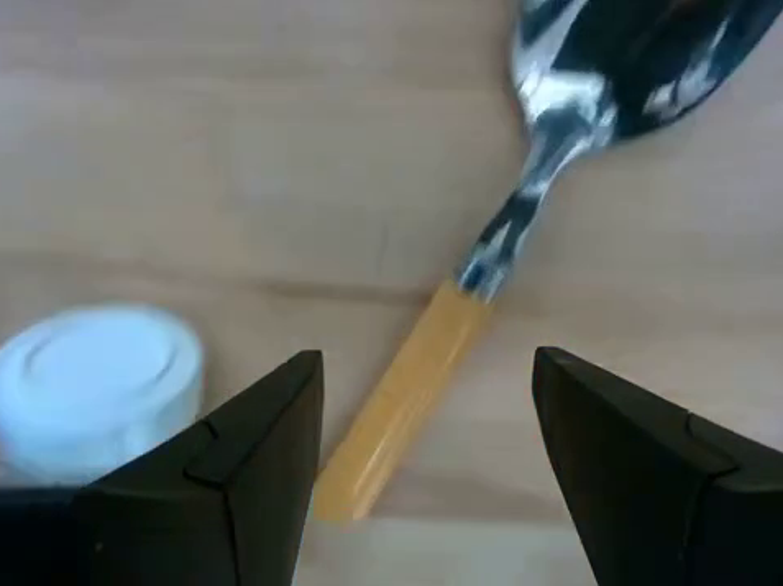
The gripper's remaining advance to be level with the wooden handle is 1.2 inches.
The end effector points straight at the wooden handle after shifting 0.3 inches to the left and 0.9 inches down.
